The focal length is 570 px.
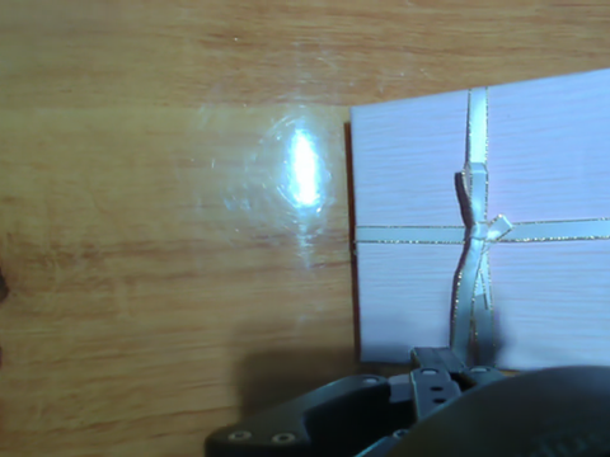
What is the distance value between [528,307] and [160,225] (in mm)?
219

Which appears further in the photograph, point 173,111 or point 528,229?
point 173,111

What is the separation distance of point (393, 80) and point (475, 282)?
0.484 feet

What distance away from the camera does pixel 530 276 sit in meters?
0.29

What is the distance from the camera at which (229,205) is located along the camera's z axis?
36.1cm

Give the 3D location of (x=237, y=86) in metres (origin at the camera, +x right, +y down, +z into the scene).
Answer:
(-0.042, -0.089, 0.364)

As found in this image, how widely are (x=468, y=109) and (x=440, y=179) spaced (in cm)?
4.0

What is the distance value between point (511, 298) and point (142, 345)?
0.714 feet

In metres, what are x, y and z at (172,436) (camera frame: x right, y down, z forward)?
(-0.080, 0.126, 0.355)

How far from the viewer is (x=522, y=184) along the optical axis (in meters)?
0.29

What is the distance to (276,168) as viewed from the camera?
1.192ft

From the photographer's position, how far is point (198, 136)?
36.2 centimetres

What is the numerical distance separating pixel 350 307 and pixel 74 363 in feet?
0.56

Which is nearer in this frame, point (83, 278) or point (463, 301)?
point (463, 301)

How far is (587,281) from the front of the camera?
278 millimetres

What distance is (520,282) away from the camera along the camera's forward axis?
0.959 feet

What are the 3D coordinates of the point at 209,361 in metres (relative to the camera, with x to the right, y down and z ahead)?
(-0.059, 0.082, 0.357)

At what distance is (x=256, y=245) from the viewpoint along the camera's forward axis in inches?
14.22

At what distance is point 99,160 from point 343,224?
0.15 meters

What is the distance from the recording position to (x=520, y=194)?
11.51 inches

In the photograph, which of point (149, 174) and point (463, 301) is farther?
point (149, 174)
